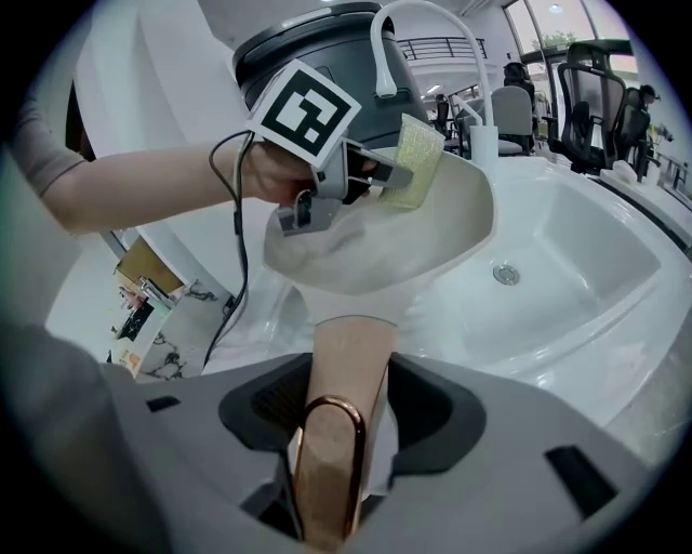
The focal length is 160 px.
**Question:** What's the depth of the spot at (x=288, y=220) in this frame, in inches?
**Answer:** 6.8

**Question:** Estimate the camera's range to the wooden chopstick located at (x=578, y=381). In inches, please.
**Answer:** No wooden chopstick visible

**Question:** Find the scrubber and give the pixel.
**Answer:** (x=413, y=162)

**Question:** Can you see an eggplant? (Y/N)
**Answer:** N

